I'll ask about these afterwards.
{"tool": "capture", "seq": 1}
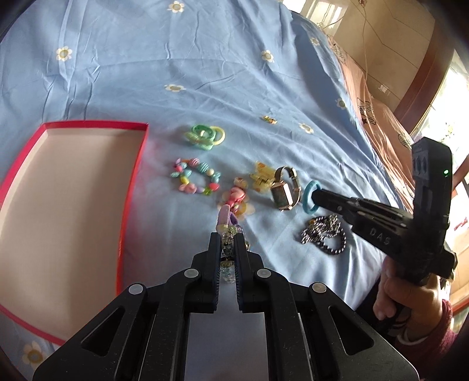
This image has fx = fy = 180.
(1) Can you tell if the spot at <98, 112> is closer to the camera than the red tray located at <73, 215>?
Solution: No.
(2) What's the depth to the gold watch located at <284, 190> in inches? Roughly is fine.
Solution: The depth is 9 in.
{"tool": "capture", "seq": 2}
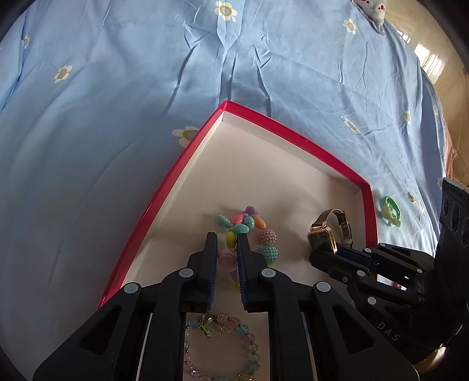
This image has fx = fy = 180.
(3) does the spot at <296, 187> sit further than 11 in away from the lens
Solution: No.
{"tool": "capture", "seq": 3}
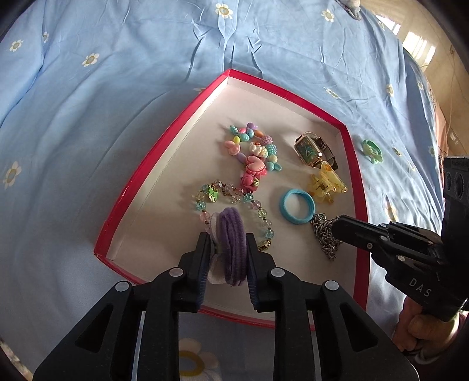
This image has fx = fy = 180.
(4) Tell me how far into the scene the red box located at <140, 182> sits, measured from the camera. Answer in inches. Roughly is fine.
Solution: Its depth is about 5 in.
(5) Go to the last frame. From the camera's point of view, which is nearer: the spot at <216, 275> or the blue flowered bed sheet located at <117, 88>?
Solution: It looks like the spot at <216, 275> is nearer.
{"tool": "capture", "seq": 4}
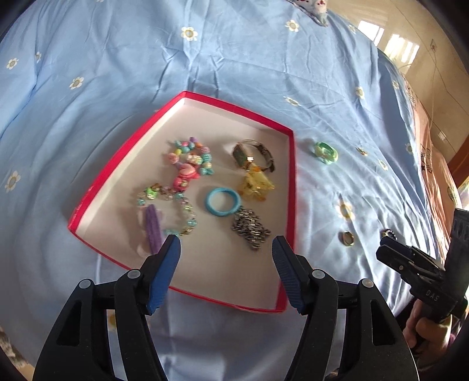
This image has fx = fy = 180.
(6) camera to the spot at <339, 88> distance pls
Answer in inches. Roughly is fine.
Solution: The camera is 18 in from the spot at <339, 88>.
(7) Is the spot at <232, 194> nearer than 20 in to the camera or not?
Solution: Yes.
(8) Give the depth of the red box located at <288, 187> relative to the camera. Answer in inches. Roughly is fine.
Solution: It's roughly 10 in from the lens.
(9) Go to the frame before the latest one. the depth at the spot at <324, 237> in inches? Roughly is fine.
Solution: I'd estimate 6 in.
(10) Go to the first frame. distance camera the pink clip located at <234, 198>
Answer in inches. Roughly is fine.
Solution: It's about 9 in away.
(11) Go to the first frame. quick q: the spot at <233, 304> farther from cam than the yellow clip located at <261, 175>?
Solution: No.
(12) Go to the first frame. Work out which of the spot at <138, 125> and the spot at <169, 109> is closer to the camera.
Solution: The spot at <138, 125> is nearer.
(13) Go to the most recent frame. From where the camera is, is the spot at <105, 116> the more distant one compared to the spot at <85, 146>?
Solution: Yes.
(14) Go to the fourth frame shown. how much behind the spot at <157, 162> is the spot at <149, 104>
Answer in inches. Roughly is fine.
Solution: 4 in farther.
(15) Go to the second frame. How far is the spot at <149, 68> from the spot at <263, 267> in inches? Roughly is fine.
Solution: 13 in
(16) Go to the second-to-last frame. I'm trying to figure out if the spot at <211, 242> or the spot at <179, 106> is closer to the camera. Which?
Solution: I'd say the spot at <211, 242>.
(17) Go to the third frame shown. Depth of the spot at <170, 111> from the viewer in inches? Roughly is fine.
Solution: Close to 8 in.
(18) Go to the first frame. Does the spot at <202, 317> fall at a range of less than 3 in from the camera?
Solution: No.
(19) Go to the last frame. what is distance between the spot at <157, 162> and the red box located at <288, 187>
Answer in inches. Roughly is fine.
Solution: ~7 in
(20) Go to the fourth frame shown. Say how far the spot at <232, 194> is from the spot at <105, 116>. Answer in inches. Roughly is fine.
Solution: Roughly 11 in.
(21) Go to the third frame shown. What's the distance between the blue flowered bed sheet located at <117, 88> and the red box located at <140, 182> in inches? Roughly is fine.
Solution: I get 9 in.
